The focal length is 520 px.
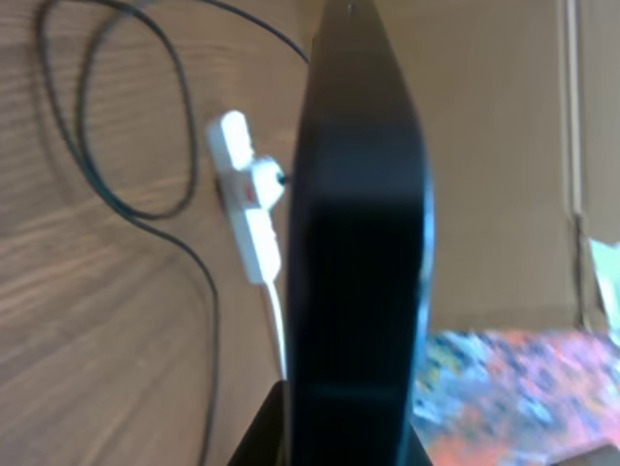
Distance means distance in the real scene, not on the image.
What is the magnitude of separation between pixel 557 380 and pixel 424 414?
271 millimetres

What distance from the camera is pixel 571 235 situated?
0.88m

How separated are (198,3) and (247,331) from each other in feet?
1.24

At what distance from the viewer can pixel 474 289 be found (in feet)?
3.15

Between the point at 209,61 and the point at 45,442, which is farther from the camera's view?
the point at 209,61

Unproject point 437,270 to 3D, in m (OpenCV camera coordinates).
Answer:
(0.239, 0.070, 0.972)

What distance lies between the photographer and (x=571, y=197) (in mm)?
865

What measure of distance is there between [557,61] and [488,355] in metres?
0.54

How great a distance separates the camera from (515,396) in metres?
1.00

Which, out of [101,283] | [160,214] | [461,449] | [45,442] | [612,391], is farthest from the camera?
[461,449]

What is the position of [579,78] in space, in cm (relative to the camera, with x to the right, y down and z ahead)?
(43.0, -24.6, 81.7)

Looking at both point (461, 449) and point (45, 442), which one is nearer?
point (45, 442)

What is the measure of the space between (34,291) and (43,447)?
100 millimetres

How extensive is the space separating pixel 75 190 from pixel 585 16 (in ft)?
2.60

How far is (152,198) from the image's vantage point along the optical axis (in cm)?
46.2

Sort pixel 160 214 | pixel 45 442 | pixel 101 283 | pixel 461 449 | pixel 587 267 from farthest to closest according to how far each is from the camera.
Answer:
pixel 461 449 > pixel 587 267 > pixel 160 214 > pixel 101 283 > pixel 45 442

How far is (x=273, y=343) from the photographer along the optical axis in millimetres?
691

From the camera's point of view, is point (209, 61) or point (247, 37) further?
point (247, 37)

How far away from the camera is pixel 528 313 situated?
94.1cm

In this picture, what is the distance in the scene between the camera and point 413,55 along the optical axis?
2.899 feet

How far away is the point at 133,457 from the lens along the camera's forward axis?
1.355 feet

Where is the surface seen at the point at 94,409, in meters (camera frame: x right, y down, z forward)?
(-0.156, 0.128, 0.377)

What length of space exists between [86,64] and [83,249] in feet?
0.47
